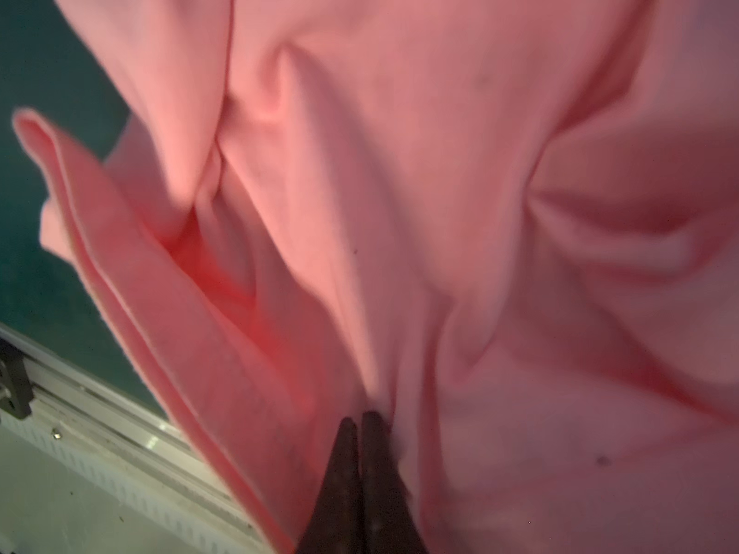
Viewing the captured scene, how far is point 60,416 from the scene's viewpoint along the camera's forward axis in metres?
0.229

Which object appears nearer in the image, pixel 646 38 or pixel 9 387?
pixel 646 38

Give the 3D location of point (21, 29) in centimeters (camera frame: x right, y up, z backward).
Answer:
(-13.6, 9.1, -10.9)

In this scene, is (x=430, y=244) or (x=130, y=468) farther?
(x=130, y=468)

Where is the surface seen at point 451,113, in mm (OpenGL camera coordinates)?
(21, 39, -79)

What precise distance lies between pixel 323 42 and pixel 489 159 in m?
0.052

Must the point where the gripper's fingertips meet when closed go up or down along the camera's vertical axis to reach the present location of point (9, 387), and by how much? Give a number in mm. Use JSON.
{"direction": "down", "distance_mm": 31}

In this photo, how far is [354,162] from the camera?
0.087 meters

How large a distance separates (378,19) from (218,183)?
0.230 ft

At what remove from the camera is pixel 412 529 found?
0.061 metres

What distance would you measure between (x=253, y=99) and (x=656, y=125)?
10.0 centimetres

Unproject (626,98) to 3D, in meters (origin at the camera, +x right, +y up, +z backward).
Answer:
(0.054, 0.036, -0.068)

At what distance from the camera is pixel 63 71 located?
0.111 metres

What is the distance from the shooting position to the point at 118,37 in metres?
0.084

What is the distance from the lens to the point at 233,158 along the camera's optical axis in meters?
0.098

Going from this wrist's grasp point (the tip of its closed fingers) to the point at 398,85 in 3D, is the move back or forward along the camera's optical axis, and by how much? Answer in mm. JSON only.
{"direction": "back", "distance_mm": 18}

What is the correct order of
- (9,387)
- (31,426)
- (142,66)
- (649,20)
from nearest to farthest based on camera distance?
(649,20)
(142,66)
(9,387)
(31,426)

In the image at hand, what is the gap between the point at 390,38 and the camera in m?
0.074

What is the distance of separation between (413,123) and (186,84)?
65 mm

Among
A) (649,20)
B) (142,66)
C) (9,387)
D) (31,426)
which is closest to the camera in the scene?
(649,20)

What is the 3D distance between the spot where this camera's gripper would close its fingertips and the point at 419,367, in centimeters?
3.1

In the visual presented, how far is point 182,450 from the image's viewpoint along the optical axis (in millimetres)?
199

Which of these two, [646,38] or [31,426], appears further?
[31,426]

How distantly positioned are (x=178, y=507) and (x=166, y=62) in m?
0.273

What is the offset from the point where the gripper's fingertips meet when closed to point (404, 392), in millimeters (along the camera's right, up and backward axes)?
(18, 11, -8)

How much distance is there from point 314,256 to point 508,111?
6.5 centimetres

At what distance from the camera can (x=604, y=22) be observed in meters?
0.064
